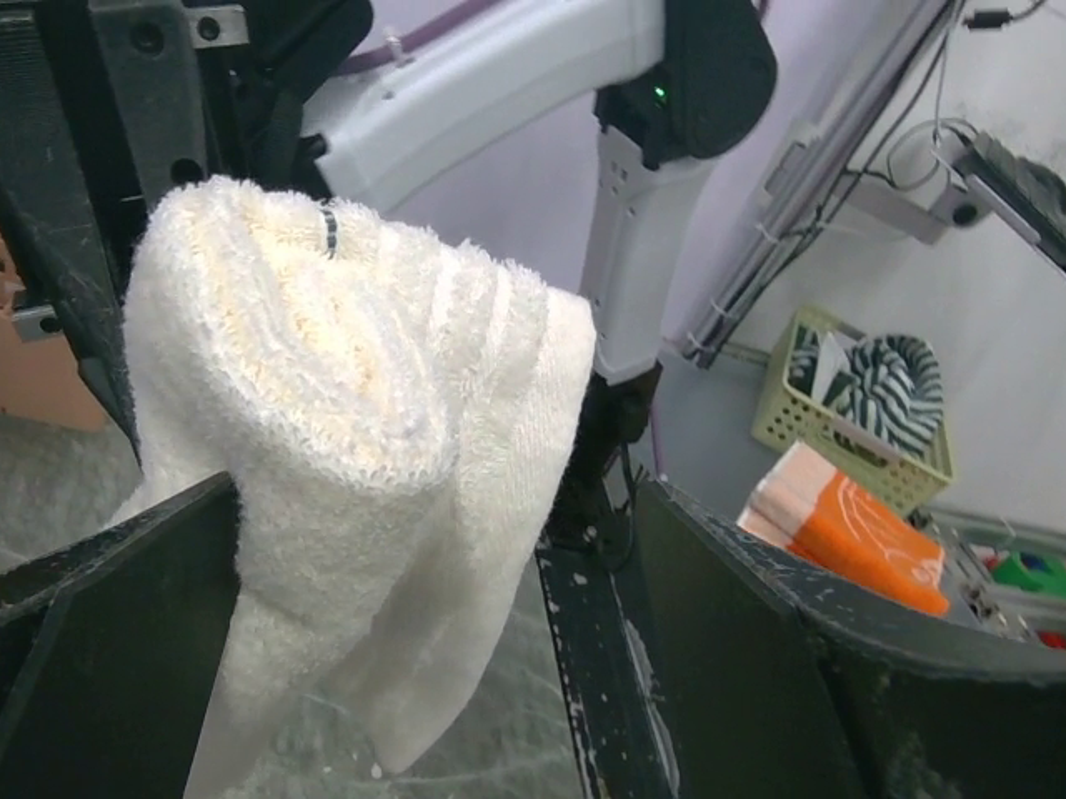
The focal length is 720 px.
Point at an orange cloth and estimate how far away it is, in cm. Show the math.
Position in the image: (815, 515)
Edges: (763, 480), (940, 579)
Span in pixels = sqrt((940 - 763)**2 + (579 - 480)**2) = 203 px
Real span ~ 18.2 cm
Depth = focal length * real span / span in pixels = 720 * 18.2 / 203 = 64.6 cm
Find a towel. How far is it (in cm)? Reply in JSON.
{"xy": [358, 362], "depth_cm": 12.7}
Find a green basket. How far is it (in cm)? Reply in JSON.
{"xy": [903, 478], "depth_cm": 78.1}
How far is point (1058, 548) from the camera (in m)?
0.88
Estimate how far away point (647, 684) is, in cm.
52.5
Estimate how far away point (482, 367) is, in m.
0.13
